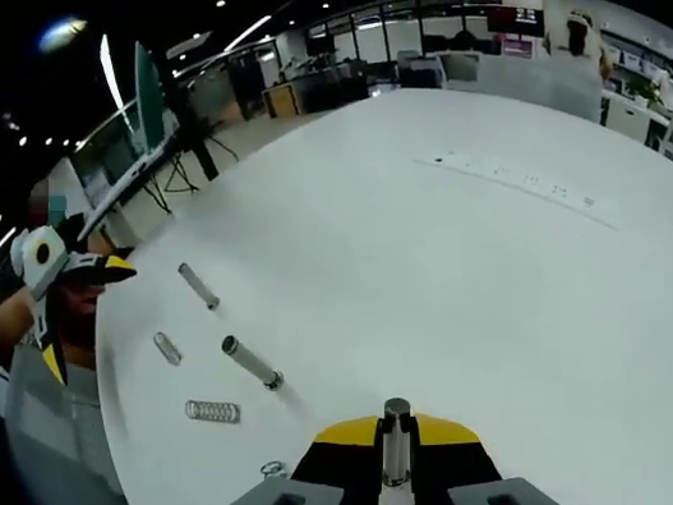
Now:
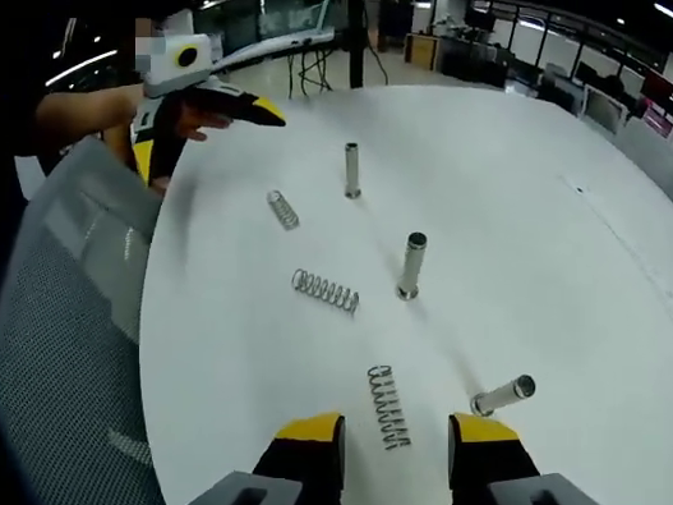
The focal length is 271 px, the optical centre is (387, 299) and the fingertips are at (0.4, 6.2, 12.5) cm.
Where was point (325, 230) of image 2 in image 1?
[202, 353]
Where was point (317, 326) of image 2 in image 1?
[219, 441]
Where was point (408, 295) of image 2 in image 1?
[275, 384]
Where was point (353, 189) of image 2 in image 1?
[212, 300]
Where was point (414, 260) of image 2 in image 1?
[242, 361]
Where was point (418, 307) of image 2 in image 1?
[288, 390]
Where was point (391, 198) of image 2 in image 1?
[245, 291]
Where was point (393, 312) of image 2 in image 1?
[270, 405]
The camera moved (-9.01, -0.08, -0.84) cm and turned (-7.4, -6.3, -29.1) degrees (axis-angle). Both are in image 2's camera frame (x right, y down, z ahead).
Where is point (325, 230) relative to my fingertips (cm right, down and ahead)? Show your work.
In image 1: (202, 353)
Lens distortion: too large to triangulate
Depth: about 23.0 cm
Right of the camera: about -5.6 cm
Down from the camera: about -6.1 cm
Offset = (right, down, depth) - fingertips = (-5.6, -6.1, 23.0) - (0.4, 6.2, 12.5) = (-6.0, -12.3, 10.5) cm
If I closed now, would that point be between the fingertips? no
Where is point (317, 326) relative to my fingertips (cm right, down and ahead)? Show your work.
In image 1: (219, 441)
Lens distortion: too large to triangulate
Depth: about 18.1 cm
Right of the camera: about -4.8 cm
Down from the camera: about 1.9 cm
Offset = (right, down, depth) - fingertips = (-4.8, 1.9, 18.1) - (0.4, 6.2, 12.5) = (-5.2, -4.3, 5.6) cm
If I closed now, would that point be between the fingertips? no
